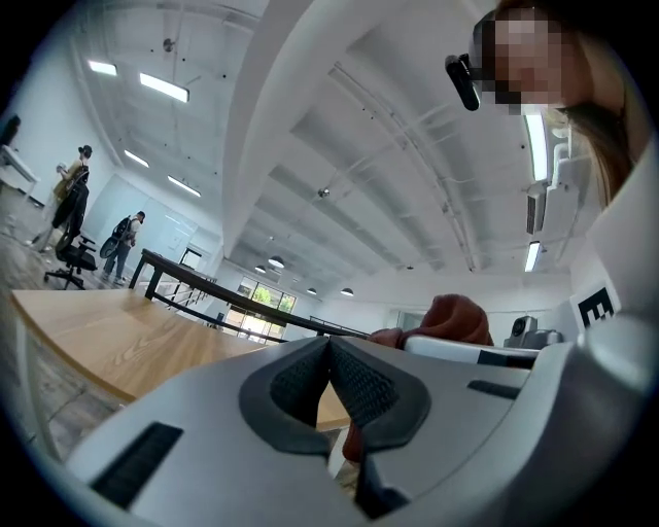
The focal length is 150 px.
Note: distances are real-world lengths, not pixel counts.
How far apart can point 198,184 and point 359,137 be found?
17.930 feet

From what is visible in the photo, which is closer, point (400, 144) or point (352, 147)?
point (400, 144)

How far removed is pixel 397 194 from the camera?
2886 millimetres

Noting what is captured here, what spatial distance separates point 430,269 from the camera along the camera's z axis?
4982 mm

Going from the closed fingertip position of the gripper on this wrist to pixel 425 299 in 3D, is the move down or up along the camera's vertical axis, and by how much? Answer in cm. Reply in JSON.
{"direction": "down", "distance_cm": 130.4}

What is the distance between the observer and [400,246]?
4.478 metres

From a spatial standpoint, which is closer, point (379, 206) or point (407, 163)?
point (407, 163)

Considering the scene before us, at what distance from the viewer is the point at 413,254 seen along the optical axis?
4624mm

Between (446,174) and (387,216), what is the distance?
5.006 feet

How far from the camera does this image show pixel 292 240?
5.605m

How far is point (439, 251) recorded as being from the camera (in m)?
4.075

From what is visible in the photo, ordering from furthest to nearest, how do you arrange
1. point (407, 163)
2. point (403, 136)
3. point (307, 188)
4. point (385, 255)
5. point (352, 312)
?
point (352, 312)
point (385, 255)
point (307, 188)
point (407, 163)
point (403, 136)

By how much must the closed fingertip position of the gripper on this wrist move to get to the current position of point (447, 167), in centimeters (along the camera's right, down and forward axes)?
(182.0, -150.6, 173.0)

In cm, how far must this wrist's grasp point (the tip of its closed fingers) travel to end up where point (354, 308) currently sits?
721.3

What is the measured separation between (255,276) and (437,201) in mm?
7182

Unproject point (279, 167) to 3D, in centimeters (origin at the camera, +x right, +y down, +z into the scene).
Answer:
(-109.4, -214.1, 314.7)

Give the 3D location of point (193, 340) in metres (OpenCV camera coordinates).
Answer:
(-0.640, 0.373, 0.560)

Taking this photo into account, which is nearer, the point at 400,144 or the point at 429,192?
the point at 400,144

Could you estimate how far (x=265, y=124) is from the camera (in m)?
1.196

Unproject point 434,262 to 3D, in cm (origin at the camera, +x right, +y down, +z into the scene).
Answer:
(351.9, 4.1, 463.2)

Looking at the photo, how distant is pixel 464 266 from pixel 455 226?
2.115 metres

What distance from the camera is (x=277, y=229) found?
5158 mm

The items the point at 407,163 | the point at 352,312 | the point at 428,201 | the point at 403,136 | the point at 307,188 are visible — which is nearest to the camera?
the point at 403,136

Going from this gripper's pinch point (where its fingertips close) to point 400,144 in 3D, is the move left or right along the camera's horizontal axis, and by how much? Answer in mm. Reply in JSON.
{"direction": "right", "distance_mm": 1025}

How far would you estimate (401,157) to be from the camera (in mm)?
2145

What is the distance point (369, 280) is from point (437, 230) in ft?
12.242

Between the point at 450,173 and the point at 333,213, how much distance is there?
2785 millimetres
